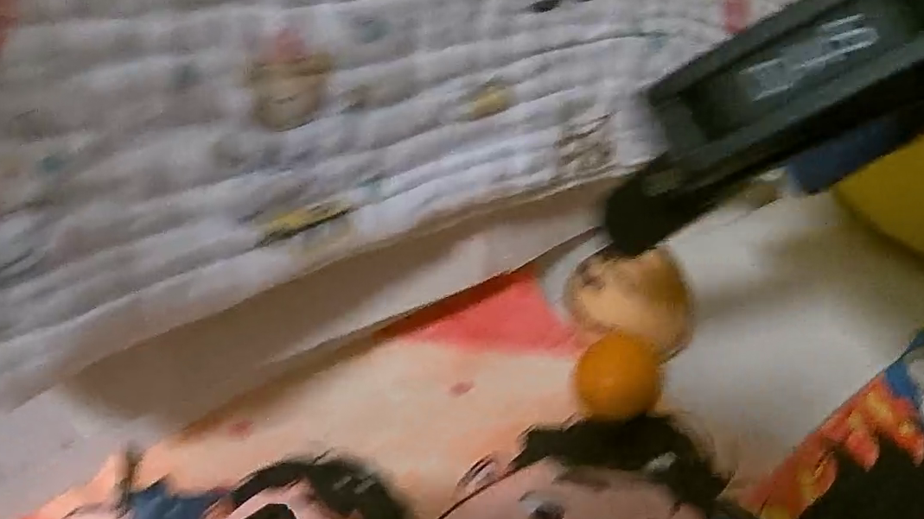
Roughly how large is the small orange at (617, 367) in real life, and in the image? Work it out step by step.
True span ≈ 3.4 cm
Endpoints: (617, 332), (617, 420)
Span in the image = 420 − 332 = 88 px
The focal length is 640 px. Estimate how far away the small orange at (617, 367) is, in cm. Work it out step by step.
Depth = focal length × true span / span in the image = 640 × 3.4 / 88 = 24.7 cm
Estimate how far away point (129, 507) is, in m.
0.223
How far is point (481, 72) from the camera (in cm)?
22.0
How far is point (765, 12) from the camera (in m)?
0.273
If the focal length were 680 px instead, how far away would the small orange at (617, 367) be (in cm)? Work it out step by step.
Depth = focal length × true span / span in the image = 680 × 3.4 / 88 = 26.3 cm
